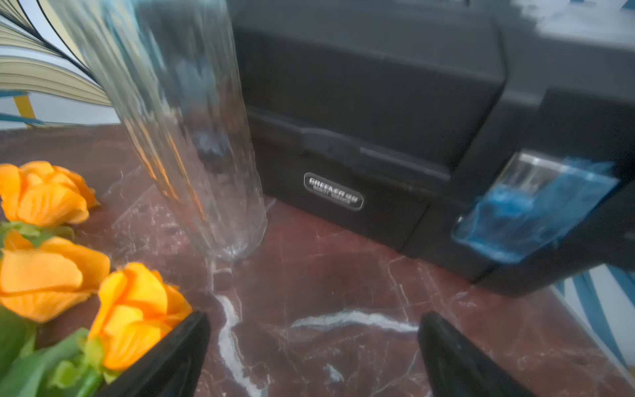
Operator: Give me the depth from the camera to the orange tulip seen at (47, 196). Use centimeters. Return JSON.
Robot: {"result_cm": 21.3}
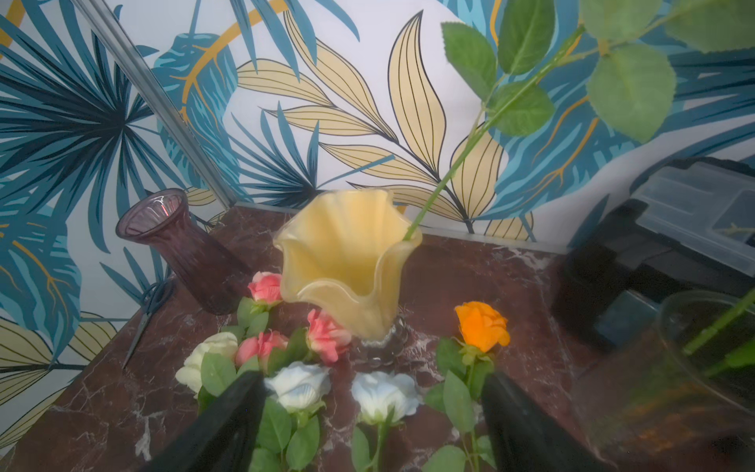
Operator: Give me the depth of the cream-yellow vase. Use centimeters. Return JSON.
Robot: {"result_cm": 33.6}
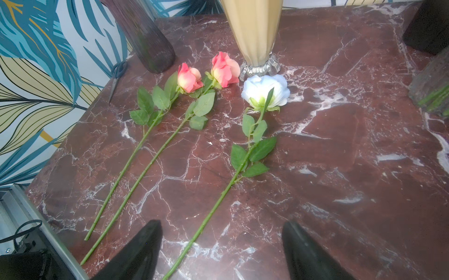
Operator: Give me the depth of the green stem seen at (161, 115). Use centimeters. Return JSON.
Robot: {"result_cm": 38.2}
